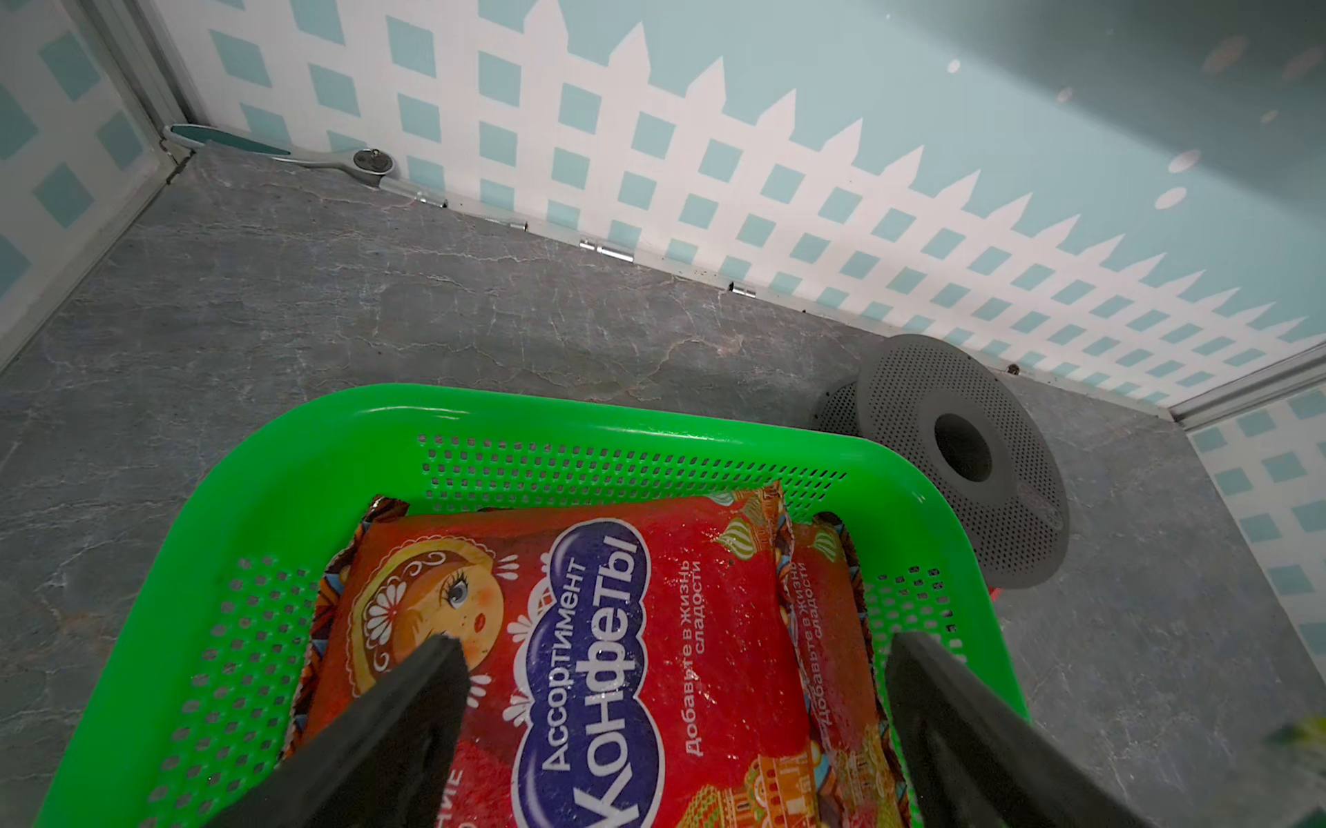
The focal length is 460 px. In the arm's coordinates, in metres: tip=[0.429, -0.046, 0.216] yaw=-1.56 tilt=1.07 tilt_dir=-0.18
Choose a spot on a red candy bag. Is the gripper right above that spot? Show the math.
Red candy bag: at (610, 610)
Spot straight below the gripper: (572, 693)
Error right in the picture ≈ 0.013 m
Error up in the picture ≈ 0.031 m
Picture right, in the arm's axes = (cos(yaw), sin(yaw)) = (cos(-1.56), sin(-1.56)) = (0.011, -1.000)
Picture up, in the arm's axes = (-sin(yaw), cos(yaw)) = (1.000, 0.011)
Move = error right × picture right + error up × picture up = 0.013 × (0.011, -1.000) + 0.031 × (1.000, 0.011) = (0.031, -0.013) m
New position = tip + move = (0.429, -0.046) + (0.031, -0.013) = (0.460, -0.059) m
Distance to move = √(0.031² + (-0.013)²) = 0.034 m
Lined up (within 0.02 m)? 0.034 ≥ 0.02, so no
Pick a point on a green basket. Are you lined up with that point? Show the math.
Green basket: at (181, 731)
Spot straight below the gripper: (572, 693)
Error right in the picture ≈ -0.130 m
Error up in the picture ≈ -0.013 m
Picture right, in the arm's axes = (cos(yaw), sin(yaw)) = (cos(-1.56), sin(-1.56)) = (0.011, -1.000)
Picture up, in the arm's axes = (-sin(yaw), cos(yaw)) = (1.000, 0.011)
Move = error right × picture right + error up × picture up = -0.130 × (0.011, -1.000) + (-0.013) × (1.000, 0.011) = (-0.014, 0.130) m
New position = tip + move = (0.429, -0.046) + (-0.014, 0.130) = (0.415, 0.084) m
Distance to move = √((-0.014)² + 0.130²) = 0.131 m
Lined up (within 0.02 m)? 0.131 ≥ 0.02, so no
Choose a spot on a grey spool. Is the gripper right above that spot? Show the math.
Grey spool: at (936, 406)
Spot straight below the gripper: (572, 693)
Error right in the picture ≈ 0.270 m
Error up in the picture ≈ 0.188 m
Picture right, in the arm's axes = (cos(yaw), sin(yaw)) = (cos(-1.56), sin(-1.56)) = (0.011, -1.000)
Picture up, in the arm's axes = (-sin(yaw), cos(yaw)) = (1.000, 0.011)
Move = error right × picture right + error up × picture up = 0.270 × (0.011, -1.000) + 0.188 × (1.000, 0.011) = (0.191, -0.268) m
New position = tip + move = (0.429, -0.046) + (0.191, -0.268) = (0.620, -0.314) m
Distance to move = √(0.191² + (-0.268)²) = 0.329 m
Lined up (within 0.02 m)? 0.329 ≥ 0.02, so no
